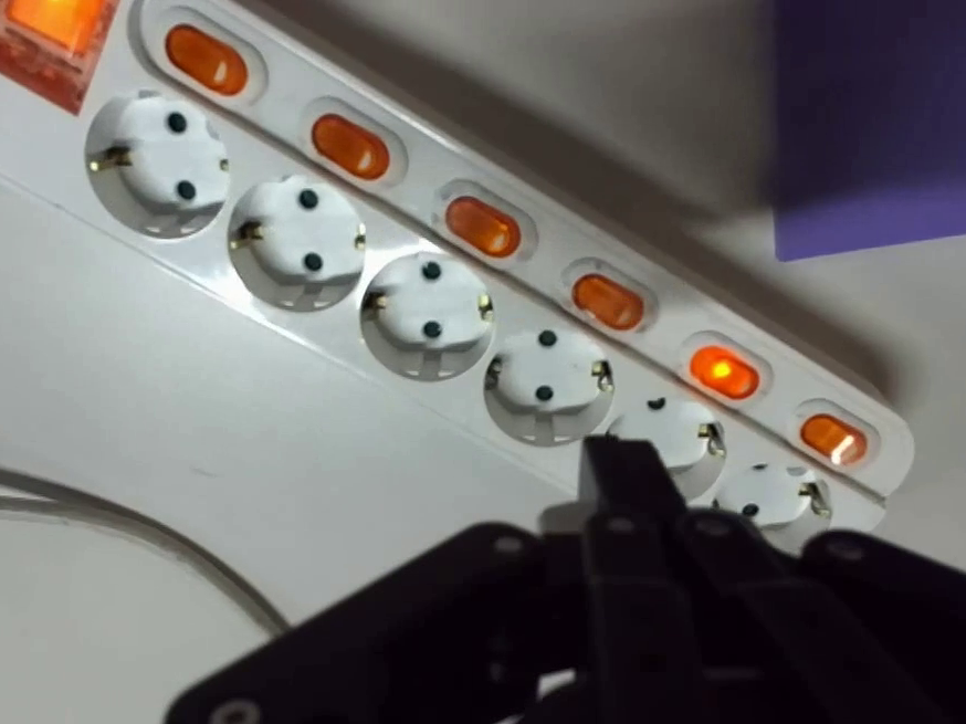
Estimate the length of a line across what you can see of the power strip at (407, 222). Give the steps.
True size ≈ 7.7 cm
Edges: (322, 366), (460, 135)
Apparent size = √((460 − 322)² + (366 − 135)²) = 269 px
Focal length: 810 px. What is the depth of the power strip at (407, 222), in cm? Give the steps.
Distance from the camera = focal length × true size ÷ apparent size = 810 × 7.7 ÷ 269 = 23.2 cm
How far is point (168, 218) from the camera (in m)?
0.24
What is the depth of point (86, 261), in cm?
27.1
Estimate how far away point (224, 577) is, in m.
0.32
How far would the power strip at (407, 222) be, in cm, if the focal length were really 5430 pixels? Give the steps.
Distance from the camera = focal length × true size ÷ apparent size = 5430 × 7.7 ÷ 269 = 155.4 cm
